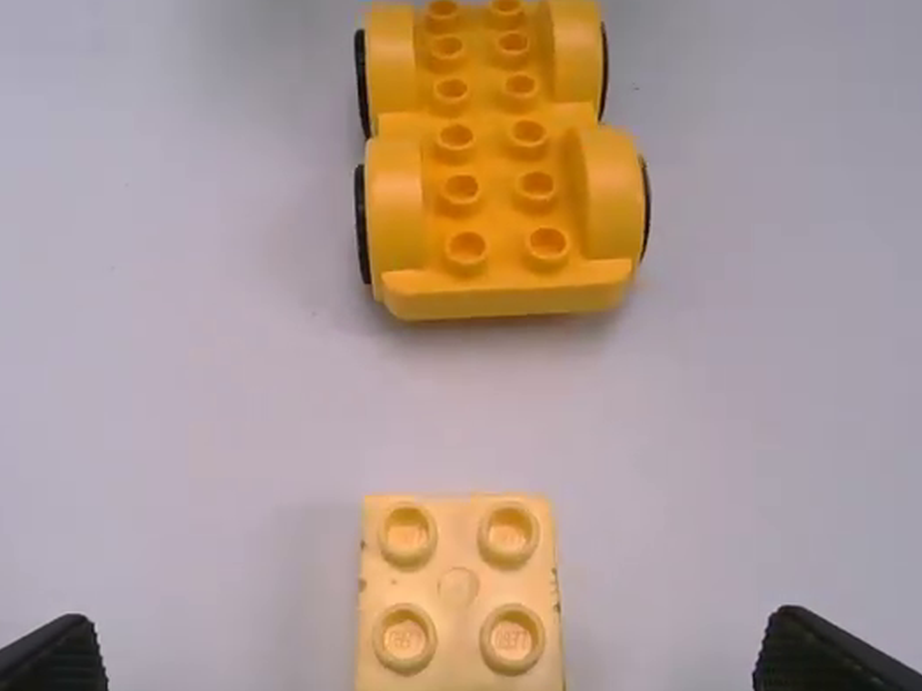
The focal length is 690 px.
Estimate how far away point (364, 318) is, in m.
0.16
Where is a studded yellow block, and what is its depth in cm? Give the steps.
Location: (459, 658)
Endpoints: (358, 655), (561, 655)
Size in pixels = 561 - 358 = 203 px
True size ≈ 3.0 cm
Depth = focal length * true size / size in pixels = 690 * 3.0 / 203 = 10.2 cm
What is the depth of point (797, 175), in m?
0.17
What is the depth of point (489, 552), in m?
0.11
